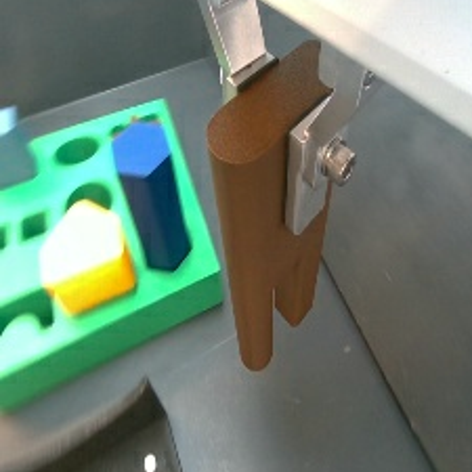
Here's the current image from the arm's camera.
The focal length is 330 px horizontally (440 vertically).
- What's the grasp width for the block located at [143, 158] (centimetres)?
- 4.0 centimetres
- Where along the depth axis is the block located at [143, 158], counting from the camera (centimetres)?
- 25.4 centimetres from the camera.
